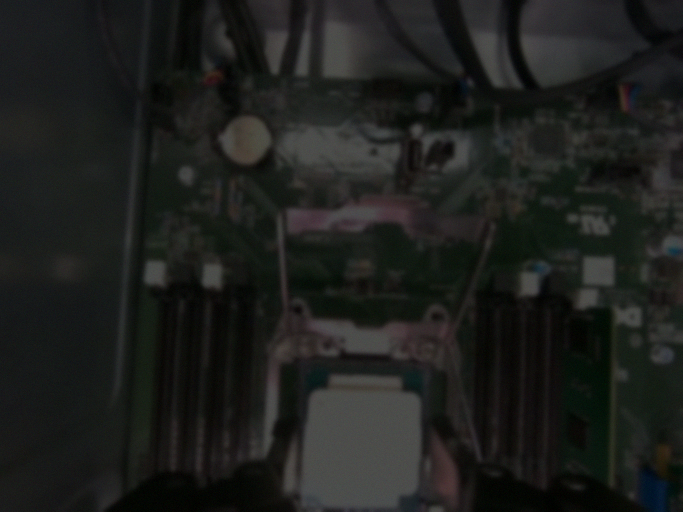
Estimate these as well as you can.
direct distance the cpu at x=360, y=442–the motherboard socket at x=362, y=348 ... 34 mm
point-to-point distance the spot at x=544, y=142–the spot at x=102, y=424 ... 202 mm
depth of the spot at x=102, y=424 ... 149 mm
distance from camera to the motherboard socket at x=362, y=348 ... 162 mm
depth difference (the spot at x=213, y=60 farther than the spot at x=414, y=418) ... 33 mm
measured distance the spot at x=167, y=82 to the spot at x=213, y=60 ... 29 mm
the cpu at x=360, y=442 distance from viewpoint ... 155 mm
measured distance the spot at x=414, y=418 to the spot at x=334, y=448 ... 31 mm
